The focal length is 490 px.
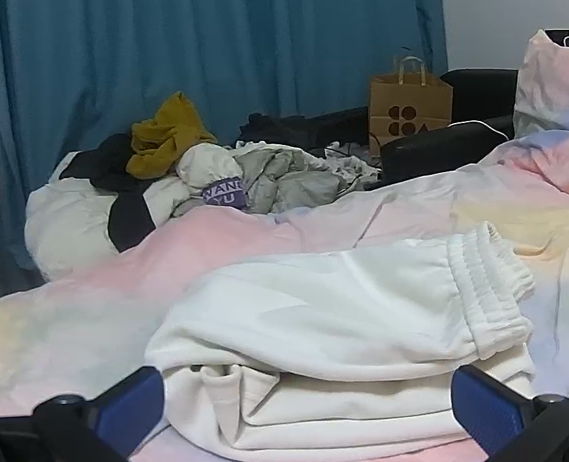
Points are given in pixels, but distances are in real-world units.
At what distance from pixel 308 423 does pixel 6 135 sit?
1543mm

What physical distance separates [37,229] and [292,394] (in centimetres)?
109.2

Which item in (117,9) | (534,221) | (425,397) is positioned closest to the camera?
(425,397)

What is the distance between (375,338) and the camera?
1.138ft

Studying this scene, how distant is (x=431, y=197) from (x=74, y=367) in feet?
1.91

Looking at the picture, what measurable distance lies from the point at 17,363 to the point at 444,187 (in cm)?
70.0

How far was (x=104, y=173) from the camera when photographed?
53.64 inches

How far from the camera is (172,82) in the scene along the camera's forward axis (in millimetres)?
1634

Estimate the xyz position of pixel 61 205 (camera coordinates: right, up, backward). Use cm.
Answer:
(-62.3, 7.8, -128.2)

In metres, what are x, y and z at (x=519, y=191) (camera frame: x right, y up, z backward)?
(0.392, 0.070, -0.761)

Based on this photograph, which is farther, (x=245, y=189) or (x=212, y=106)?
(x=212, y=106)

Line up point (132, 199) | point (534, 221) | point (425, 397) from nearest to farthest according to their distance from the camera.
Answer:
point (425, 397), point (534, 221), point (132, 199)

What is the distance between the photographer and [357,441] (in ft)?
1.13

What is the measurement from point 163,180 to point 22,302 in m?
0.68

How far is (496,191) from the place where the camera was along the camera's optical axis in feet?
2.52

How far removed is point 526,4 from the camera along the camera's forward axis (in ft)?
4.89

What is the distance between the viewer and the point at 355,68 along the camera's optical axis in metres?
1.84

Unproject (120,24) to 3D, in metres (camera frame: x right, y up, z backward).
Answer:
(-0.559, 0.701, -1.511)

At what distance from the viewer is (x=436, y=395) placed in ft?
1.15

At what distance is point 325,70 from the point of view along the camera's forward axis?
1.80 m

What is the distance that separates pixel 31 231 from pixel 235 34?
96.3 cm

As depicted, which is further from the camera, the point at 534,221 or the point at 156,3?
the point at 156,3

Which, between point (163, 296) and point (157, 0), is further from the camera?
point (157, 0)
